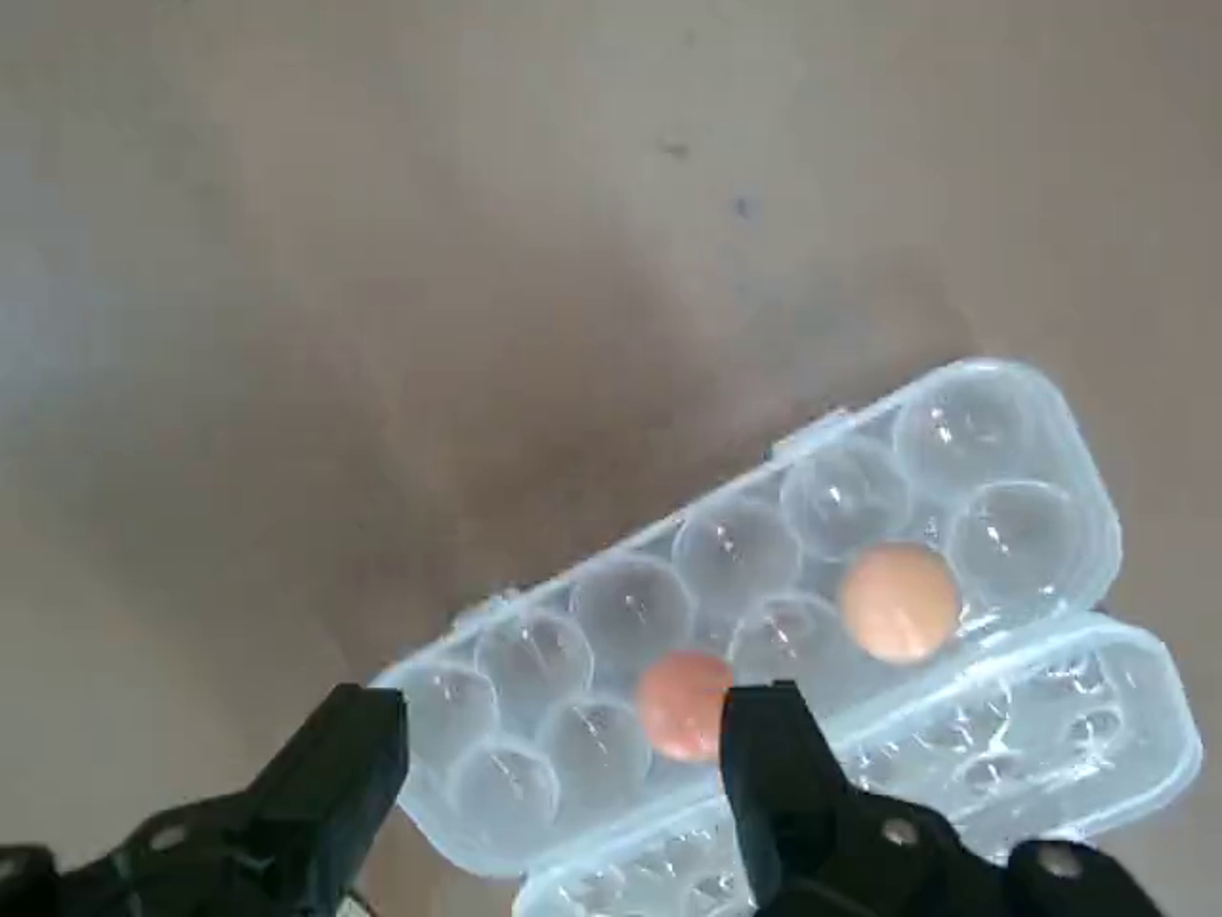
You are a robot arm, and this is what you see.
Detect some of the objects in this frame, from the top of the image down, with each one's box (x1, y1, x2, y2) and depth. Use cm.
- clear plastic egg carton: [376, 359, 1121, 875], 32.3 cm
- brown egg: [840, 544, 960, 665], 27.1 cm
- clear plastic egg carton: [514, 615, 1203, 917], 32.1 cm
- brown egg: [636, 651, 733, 762], 28.8 cm

